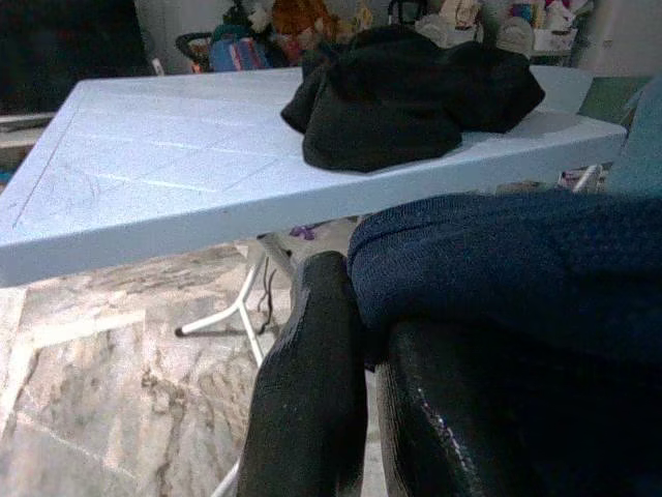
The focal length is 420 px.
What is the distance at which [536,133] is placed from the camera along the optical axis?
57.1 cm

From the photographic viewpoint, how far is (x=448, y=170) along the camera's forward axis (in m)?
0.478

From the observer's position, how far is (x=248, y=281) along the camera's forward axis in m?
1.183

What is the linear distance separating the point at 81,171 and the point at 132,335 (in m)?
0.920

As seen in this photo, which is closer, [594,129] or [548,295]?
[548,295]

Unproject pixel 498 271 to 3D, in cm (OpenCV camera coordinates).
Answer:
(2.5, 0.3, 6.2)

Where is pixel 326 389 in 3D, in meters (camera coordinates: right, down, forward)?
(-0.001, 0.020, 0.058)

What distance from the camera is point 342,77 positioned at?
501 mm

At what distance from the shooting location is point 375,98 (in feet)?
1.682

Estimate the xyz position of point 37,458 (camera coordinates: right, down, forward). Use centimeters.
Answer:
(-67.3, 47.7, 95.2)

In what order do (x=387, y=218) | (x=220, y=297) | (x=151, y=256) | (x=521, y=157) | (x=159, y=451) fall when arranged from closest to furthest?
(x=387, y=218), (x=151, y=256), (x=521, y=157), (x=159, y=451), (x=220, y=297)

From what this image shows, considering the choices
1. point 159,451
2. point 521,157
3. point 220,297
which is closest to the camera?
point 521,157

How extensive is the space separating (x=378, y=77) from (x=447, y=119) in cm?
10.1

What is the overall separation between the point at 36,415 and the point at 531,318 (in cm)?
131.6

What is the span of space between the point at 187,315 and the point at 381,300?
1.388 meters

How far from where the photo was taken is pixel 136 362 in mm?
1191

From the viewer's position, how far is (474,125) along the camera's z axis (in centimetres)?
55.7

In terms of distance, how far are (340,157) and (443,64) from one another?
0.633 ft

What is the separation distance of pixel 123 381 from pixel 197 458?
33.9 centimetres

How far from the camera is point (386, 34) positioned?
581 millimetres

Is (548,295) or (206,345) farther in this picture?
(206,345)

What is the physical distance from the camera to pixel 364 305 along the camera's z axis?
0.234ft
